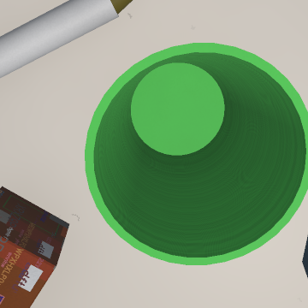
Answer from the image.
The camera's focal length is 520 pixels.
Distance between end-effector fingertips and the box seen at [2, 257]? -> Around 5.8 inches.
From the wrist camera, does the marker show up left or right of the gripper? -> Left.
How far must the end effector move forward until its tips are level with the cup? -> Around 5.7 inches.
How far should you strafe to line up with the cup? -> Right 1.4 inches.
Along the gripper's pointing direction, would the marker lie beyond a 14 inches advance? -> Nope.
